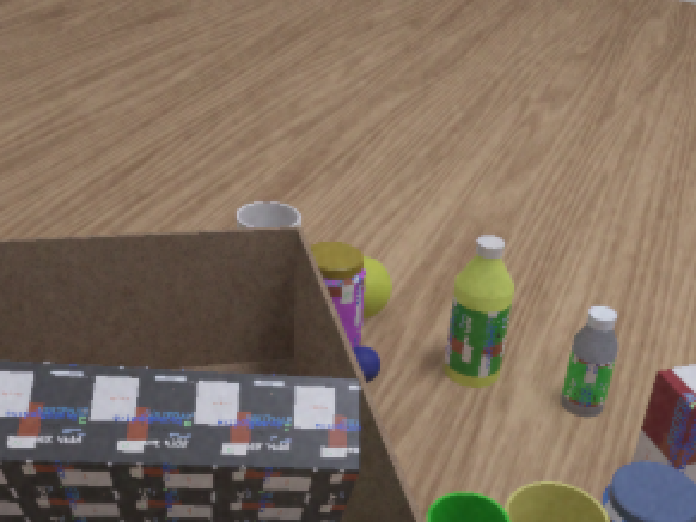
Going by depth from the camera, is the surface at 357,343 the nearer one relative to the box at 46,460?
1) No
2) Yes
1)
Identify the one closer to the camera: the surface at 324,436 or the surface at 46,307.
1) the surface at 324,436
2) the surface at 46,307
1)
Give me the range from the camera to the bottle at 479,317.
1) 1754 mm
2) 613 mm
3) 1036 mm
3)
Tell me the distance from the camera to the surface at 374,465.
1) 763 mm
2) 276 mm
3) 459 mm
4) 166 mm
1)
